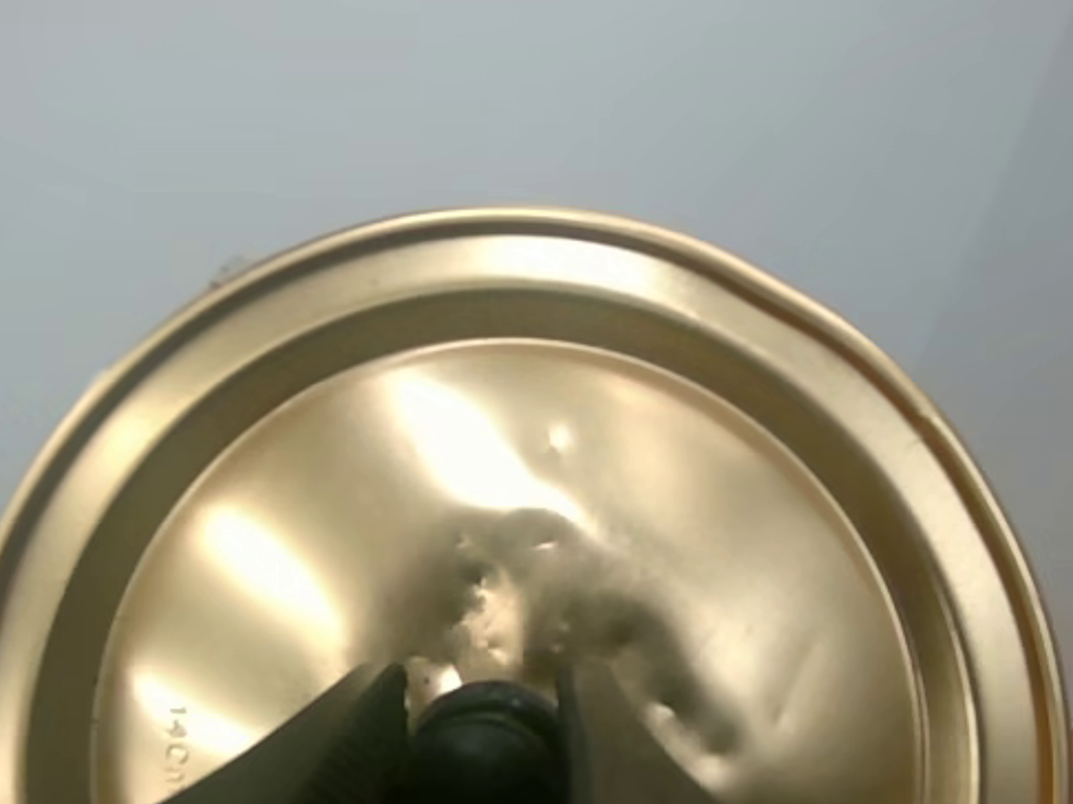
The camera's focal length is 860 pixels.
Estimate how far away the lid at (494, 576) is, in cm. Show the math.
Real size ≈ 16.2 cm
Endpoints: (5, 517), (1049, 643)
Size in the image = √((1049 − 5)² + (643 − 517)²) = 1052 px
Distance from the camera = focal length × real size ÷ size in the image = 860 × 16.2 ÷ 1052 = 13.2 cm
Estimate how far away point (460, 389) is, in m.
0.142
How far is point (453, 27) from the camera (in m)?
0.366
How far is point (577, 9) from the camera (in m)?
0.381
